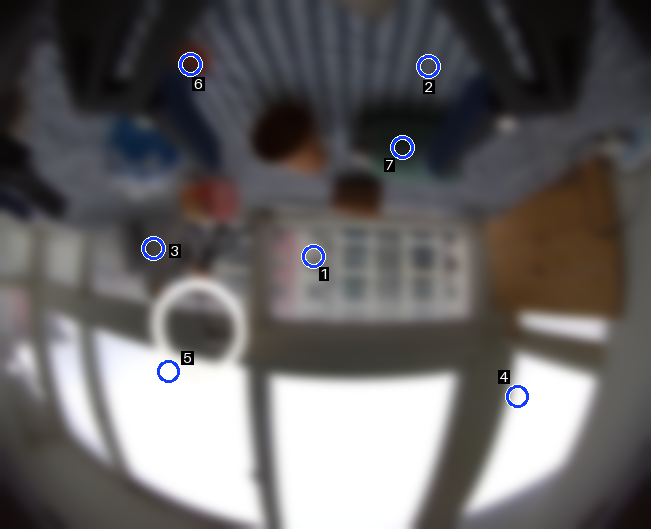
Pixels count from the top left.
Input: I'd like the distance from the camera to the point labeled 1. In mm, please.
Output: 756 mm
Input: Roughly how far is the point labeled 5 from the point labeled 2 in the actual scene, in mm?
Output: 1056 mm
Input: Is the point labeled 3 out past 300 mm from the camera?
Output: yes
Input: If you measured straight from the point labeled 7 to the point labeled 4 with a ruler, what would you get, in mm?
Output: 774 mm
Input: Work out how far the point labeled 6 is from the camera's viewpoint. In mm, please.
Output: 135 mm
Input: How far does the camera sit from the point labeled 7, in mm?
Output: 229 mm
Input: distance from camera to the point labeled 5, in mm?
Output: 715 mm
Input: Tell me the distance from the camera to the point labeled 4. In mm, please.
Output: 484 mm
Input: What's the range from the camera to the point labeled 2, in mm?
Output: 162 mm
